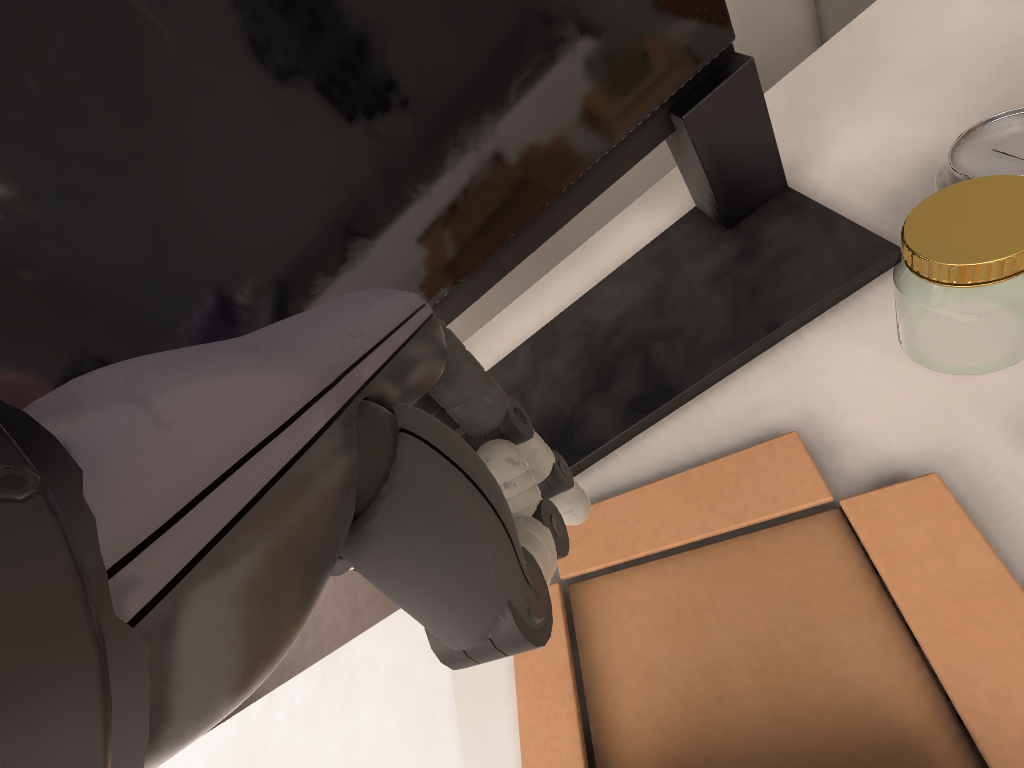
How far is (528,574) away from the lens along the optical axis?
9.8cm

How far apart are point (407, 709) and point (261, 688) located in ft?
6.295

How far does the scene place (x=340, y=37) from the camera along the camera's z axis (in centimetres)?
27.8

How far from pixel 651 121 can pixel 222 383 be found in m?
0.400

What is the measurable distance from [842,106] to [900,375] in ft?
0.966

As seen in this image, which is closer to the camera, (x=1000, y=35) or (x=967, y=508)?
(x=967, y=508)

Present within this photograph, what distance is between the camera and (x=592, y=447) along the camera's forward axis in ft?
1.338

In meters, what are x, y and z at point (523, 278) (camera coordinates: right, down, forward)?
(0.038, -0.345, 1.505)

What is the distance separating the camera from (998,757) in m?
0.200

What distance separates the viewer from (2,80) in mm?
253

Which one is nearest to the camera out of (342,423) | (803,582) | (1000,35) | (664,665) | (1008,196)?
(342,423)

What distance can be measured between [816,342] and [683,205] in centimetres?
22.9

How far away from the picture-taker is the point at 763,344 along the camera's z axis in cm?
36.3

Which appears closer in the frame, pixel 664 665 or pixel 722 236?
pixel 664 665

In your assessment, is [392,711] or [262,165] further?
[392,711]

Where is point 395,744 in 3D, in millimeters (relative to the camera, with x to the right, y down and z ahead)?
(-105, 325, 416)

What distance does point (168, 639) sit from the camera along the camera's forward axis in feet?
0.143

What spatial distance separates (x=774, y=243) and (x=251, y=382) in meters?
0.439

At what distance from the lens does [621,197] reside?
1401 mm

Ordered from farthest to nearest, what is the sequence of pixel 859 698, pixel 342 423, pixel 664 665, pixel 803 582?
pixel 664 665 > pixel 803 582 > pixel 859 698 > pixel 342 423

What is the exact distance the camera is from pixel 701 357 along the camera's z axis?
0.384 m

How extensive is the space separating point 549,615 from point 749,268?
0.386 m

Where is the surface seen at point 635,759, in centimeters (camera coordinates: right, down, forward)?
(7.8, 23.6, 28.9)
